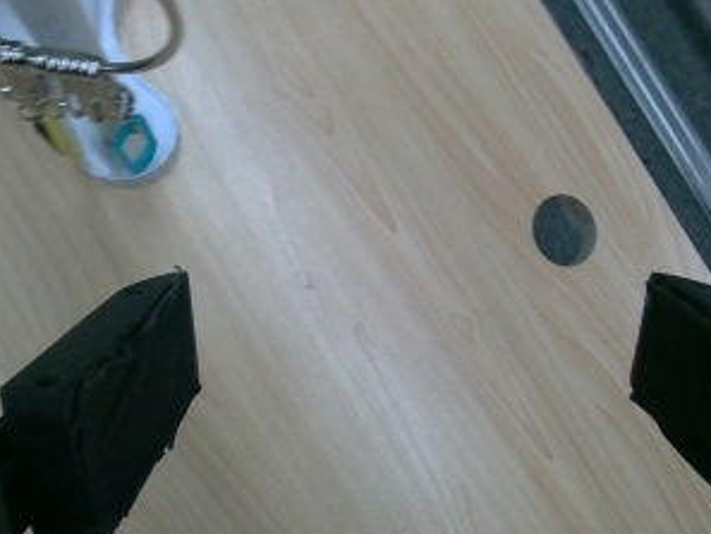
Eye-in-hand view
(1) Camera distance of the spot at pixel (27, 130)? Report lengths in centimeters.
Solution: 28.4
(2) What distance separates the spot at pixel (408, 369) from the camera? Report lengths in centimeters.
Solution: 31.4
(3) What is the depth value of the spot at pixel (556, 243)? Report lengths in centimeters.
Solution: 35.0
